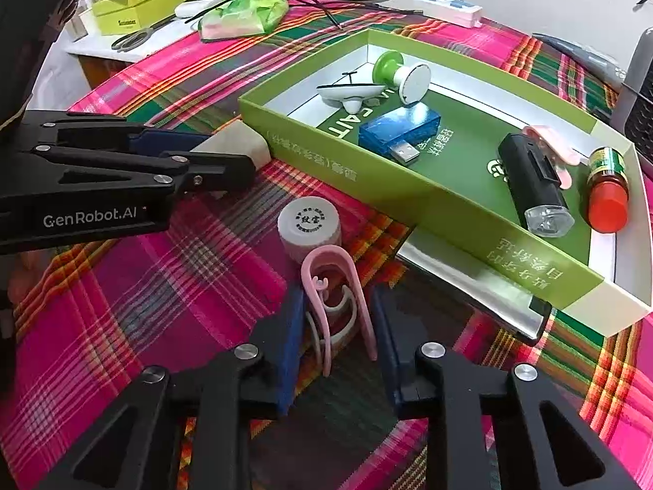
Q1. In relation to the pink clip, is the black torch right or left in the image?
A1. right

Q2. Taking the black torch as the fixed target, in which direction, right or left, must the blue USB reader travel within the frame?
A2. right

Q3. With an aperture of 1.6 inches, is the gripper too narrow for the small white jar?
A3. No.

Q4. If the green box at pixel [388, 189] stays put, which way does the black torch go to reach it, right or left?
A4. left

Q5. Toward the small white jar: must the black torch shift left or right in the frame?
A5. left

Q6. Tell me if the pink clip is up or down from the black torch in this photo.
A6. down

